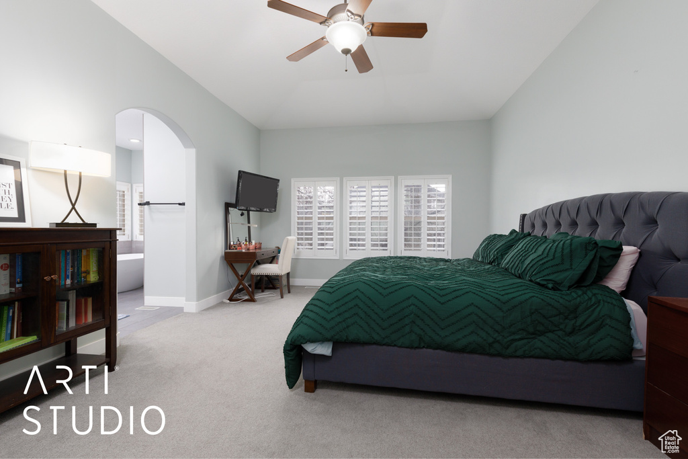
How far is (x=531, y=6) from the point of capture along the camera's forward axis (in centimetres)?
284

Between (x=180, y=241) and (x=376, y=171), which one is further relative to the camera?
(x=376, y=171)

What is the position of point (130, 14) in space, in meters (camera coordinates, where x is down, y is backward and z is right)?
(-1.82, -2.84, -1.81)

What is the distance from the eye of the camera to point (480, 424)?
167cm

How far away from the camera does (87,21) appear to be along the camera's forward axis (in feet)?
8.50

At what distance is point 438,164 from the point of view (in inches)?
213

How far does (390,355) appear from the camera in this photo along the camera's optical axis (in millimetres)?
1883

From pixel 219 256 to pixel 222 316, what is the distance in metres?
1.03

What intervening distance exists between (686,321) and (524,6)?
276 cm

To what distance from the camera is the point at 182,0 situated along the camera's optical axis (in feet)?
9.19

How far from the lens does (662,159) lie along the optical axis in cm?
198

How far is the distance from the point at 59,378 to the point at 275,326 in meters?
1.70

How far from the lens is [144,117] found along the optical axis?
4277 millimetres

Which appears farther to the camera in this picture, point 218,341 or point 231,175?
point 231,175

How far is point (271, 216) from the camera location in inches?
231

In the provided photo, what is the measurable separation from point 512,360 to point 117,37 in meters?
3.84

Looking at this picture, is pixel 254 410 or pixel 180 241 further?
pixel 180 241

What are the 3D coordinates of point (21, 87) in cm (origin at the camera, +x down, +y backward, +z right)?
(-90, -213, -204)

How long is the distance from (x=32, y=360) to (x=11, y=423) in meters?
0.60

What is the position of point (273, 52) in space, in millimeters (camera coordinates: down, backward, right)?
(-1958, -3723, -785)

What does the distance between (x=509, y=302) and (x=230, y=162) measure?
4.19m

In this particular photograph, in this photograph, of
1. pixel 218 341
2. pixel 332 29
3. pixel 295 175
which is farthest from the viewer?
pixel 295 175

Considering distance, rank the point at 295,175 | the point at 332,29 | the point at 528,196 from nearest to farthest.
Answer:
the point at 332,29, the point at 528,196, the point at 295,175
